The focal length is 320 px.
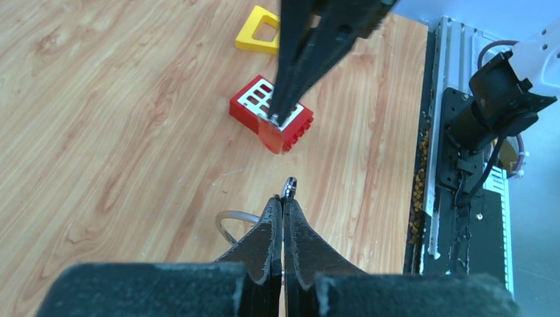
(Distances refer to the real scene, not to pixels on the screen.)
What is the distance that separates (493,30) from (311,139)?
0.52 metres

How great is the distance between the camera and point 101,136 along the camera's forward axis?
1.319 feet

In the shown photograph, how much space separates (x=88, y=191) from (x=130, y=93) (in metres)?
0.15

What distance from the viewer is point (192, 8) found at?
54.1 centimetres

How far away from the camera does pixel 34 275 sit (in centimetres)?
31.8

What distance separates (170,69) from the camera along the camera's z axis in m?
0.47

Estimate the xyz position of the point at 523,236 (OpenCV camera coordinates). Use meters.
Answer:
(0.348, 0.111, 0.441)

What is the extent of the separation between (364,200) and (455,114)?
0.24m

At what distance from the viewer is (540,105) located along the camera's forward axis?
0.38m

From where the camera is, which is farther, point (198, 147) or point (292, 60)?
point (198, 147)

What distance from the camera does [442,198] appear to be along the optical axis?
0.45 m

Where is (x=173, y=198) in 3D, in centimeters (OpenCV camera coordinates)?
(-12.7, 4.8, 38.0)

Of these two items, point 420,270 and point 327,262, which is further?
point 420,270

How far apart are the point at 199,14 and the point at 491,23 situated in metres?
0.58

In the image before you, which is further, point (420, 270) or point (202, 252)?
point (420, 270)

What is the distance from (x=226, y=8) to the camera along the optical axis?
556 mm

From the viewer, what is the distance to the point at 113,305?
31 mm

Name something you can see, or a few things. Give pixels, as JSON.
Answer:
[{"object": "red-headed key", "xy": [271, 138]}]
